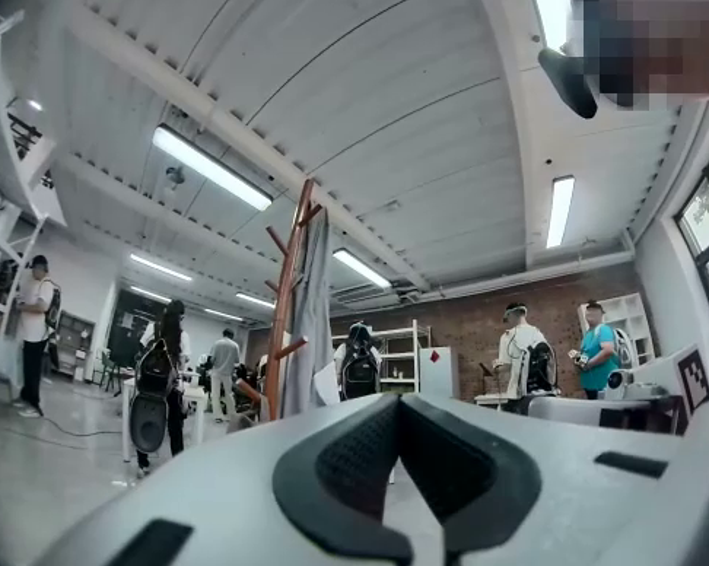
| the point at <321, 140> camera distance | 176.4 centimeters |
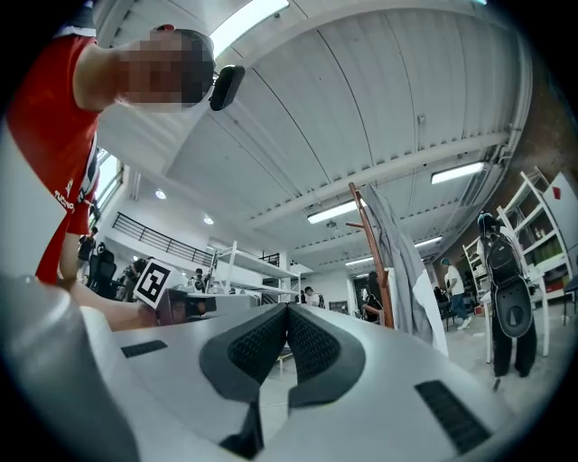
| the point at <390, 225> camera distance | 49.5 centimeters |
